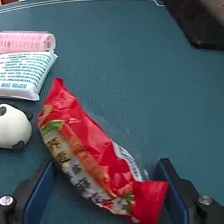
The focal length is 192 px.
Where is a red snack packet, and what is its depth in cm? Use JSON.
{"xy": [96, 159], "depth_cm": 10.3}
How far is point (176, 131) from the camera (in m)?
0.141
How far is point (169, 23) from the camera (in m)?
0.237
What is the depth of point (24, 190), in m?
0.083
